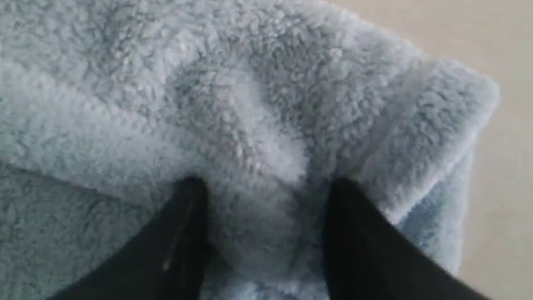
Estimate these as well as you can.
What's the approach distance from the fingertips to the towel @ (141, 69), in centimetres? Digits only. 1.4
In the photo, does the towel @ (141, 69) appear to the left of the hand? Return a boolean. true
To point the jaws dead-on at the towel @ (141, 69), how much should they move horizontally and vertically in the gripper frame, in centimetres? left by 3.4, up by 3.6
